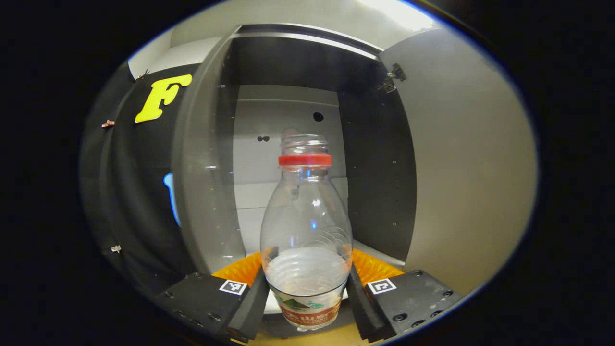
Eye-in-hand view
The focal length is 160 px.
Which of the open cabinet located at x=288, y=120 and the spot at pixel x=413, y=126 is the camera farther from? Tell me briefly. The open cabinet located at x=288, y=120, I'd say.
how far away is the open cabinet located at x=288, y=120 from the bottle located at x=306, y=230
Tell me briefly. Somewhere around 0.450m.
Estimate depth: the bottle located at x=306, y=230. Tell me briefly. I'd estimate 0.083m.
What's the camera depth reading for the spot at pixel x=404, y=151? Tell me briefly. Looks like 0.273m.
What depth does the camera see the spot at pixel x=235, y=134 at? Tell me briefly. About 0.409m from the camera.
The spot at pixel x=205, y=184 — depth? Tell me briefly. Estimated at 0.170m.
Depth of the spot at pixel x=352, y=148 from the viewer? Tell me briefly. I'd estimate 0.464m.
